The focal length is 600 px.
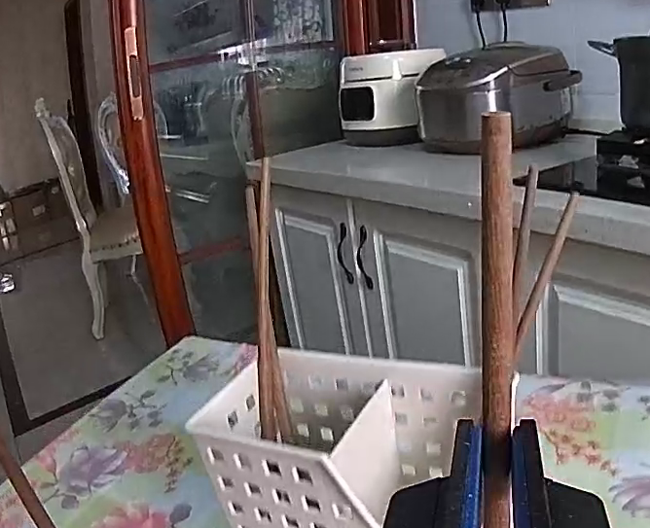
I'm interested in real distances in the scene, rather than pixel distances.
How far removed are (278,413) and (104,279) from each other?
2.628 meters

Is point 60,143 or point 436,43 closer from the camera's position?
point 436,43

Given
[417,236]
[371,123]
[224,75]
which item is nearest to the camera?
[417,236]

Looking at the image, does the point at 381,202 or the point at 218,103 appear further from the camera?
the point at 218,103

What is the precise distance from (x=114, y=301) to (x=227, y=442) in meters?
3.149

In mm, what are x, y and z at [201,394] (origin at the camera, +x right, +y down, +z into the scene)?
(-135, 134, 622)

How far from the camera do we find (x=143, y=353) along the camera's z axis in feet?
8.249

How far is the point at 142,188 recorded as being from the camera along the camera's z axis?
1.452 meters

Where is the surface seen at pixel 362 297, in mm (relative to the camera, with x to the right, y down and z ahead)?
(78, 68, 1252)

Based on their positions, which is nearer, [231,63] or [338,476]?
[338,476]

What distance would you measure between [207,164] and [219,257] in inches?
10.22

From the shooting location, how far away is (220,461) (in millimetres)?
291

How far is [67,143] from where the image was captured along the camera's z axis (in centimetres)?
263.3

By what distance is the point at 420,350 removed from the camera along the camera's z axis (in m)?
1.142

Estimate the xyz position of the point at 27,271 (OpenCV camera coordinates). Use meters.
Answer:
(-2.321, 0.029, 4.226)

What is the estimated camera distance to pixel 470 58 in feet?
3.745

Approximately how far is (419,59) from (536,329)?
30.18 inches

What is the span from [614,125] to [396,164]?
526 mm

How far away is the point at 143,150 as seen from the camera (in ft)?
4.679

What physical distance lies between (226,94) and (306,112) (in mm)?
269

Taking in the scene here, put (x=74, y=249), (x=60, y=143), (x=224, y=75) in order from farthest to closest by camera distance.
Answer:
1. (x=74, y=249)
2. (x=60, y=143)
3. (x=224, y=75)

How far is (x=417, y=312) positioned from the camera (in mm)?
1114

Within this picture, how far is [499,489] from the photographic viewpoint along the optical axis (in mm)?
118
